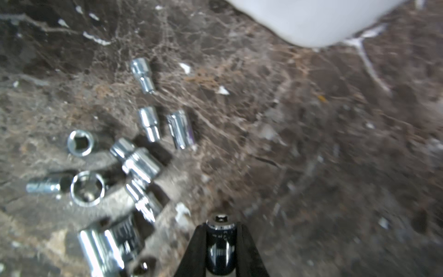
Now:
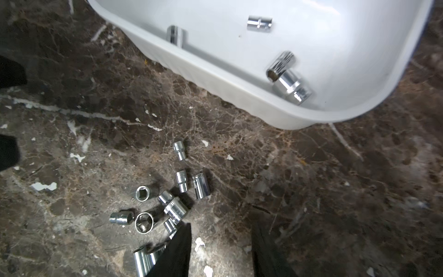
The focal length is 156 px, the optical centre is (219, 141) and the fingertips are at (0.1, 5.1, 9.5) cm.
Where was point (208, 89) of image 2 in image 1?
out of view
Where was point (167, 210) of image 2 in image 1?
[129, 168]
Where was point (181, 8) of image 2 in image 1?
out of view
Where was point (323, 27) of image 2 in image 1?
out of view
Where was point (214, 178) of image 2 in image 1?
[200, 121]
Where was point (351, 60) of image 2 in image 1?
out of view
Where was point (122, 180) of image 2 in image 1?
[47, 127]
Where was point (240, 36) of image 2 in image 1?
out of view
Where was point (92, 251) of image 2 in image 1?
[7, 238]
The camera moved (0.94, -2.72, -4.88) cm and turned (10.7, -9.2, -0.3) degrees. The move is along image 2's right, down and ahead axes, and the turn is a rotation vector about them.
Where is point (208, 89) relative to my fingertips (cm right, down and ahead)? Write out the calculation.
In image 1: out of view, so can't triangulate
Depth by eye ≈ 15.3 cm
Right of the camera ≈ -1.1 cm
Down from the camera ≈ -4.8 cm
From the fingertips = (right, down, depth) − fingertips = (-1.1, -4.8, 15.3) − (0.1, 5.1, 9.5) = (-1.2, -9.9, 5.8) cm
If I closed now, would that point be between the fingertips? no
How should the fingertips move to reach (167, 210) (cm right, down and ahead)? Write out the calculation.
In image 1: (129, 168)
Lens distortion: small, but non-square pixels can throw off triangulation
Depth by eye ≈ 13.8 cm
Right of the camera ≈ -4.6 cm
Down from the camera ≈ 5.7 cm
From the fingertips = (right, down, depth) − fingertips = (-4.6, 5.7, 13.8) − (0.1, 5.1, 9.5) = (-4.7, 0.6, 4.3) cm
If I closed now, would that point be between the fingertips? no
